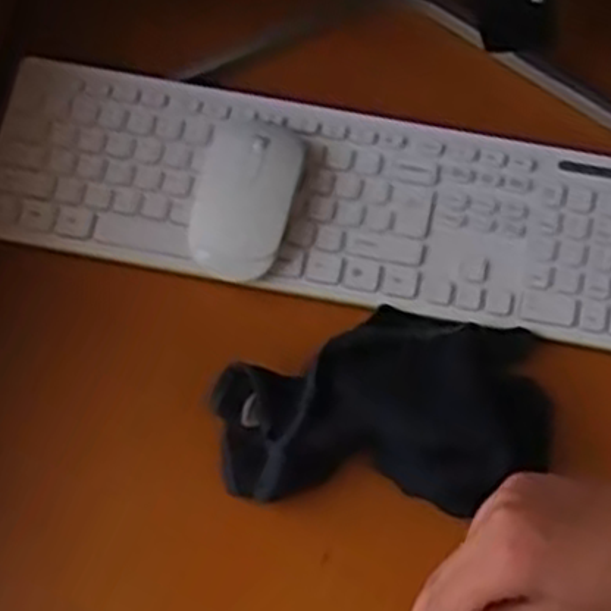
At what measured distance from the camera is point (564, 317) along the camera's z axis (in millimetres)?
647

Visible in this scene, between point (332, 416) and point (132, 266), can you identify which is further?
point (132, 266)

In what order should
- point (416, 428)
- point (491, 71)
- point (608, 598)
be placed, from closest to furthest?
point (608, 598) < point (416, 428) < point (491, 71)

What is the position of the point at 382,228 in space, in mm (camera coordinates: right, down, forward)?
(50, -49, 674)

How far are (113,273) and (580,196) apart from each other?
305 mm

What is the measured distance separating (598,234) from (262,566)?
300 mm

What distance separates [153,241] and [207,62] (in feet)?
0.605

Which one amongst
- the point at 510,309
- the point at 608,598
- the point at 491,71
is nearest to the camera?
the point at 608,598

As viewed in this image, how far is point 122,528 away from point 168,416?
74mm

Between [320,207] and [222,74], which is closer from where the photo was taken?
[320,207]

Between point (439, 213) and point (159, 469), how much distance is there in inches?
9.52

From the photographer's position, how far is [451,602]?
0.466 meters

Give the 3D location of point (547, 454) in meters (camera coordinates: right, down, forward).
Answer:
(0.143, 0.088, 0.601)

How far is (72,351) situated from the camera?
2.195ft

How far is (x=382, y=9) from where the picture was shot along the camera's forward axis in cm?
75.0

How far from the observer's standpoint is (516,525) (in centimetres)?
46.1

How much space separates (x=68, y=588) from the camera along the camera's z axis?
63.3 centimetres

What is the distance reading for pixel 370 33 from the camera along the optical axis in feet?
2.496

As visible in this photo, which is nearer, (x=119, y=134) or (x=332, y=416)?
(x=332, y=416)

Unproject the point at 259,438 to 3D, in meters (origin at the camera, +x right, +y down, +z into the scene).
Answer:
(-0.027, 0.078, 0.605)

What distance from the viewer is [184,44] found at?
79.1 cm

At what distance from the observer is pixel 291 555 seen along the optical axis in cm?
61.4

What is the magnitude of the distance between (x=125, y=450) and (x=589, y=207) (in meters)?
0.334
